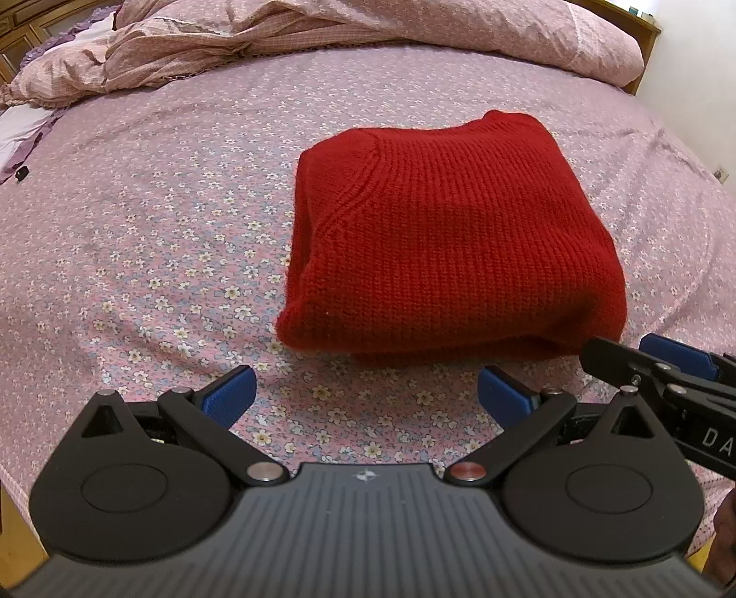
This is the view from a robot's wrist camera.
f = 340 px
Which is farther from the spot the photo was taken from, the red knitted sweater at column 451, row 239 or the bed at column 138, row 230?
The bed.

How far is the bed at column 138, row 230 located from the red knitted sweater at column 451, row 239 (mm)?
279 mm.

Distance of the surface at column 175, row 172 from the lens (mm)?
320 mm.

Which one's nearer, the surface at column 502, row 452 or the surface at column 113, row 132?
The surface at column 502, row 452.

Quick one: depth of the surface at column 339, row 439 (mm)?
187 mm.

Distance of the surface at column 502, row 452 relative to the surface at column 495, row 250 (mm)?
126 mm.

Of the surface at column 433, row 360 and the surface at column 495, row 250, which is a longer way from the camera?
The surface at column 433, row 360.

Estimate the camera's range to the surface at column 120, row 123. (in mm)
414 mm.

